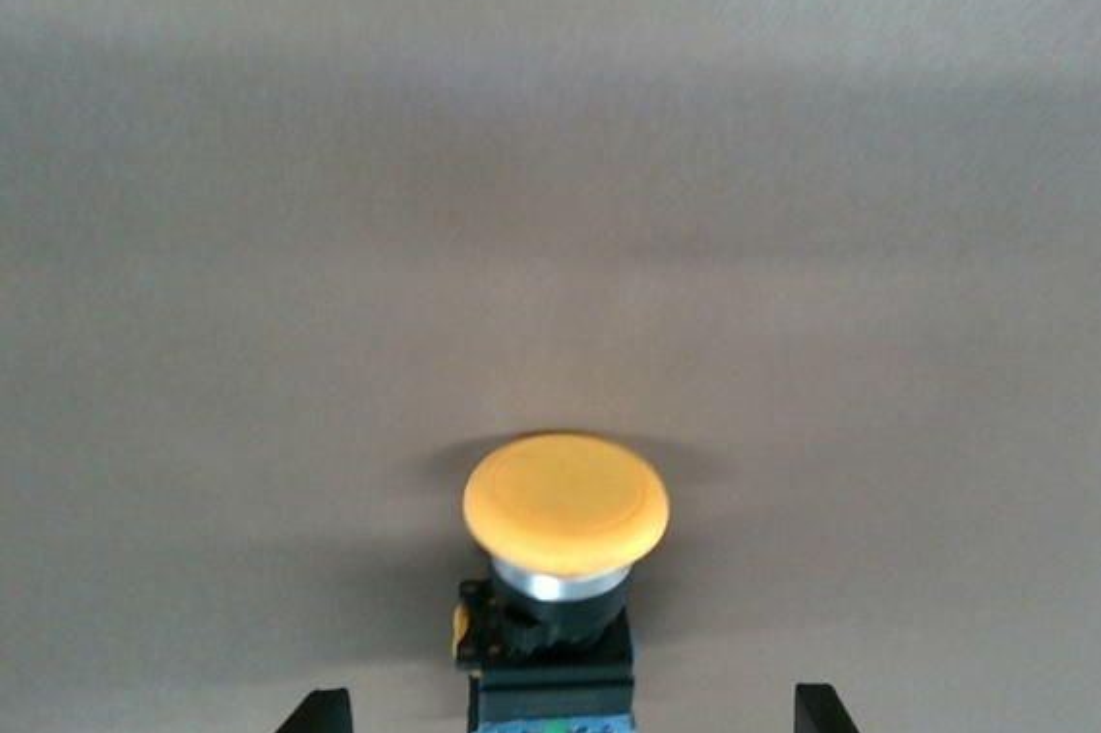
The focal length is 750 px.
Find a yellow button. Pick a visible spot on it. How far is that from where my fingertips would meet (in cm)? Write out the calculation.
Where the fingertips would meet: at (578, 703), depth ≈ 16.4 cm
Yellow button: at (556, 503), depth ≈ 14.1 cm
Ahead = object depth - fingertip depth = 14.1 - 16.4 = -2.3 cm
Right of the fingertips ≈ -0.3 cm
Down from the fingertips ≈ -4.7 cm
Distance = √(ahead² + right² + down²) = √((-2.3)² + (-0.3)² + (-4.7)²) = 5.2 cm
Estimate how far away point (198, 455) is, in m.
0.145
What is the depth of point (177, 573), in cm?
15.6
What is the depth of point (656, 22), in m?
0.123
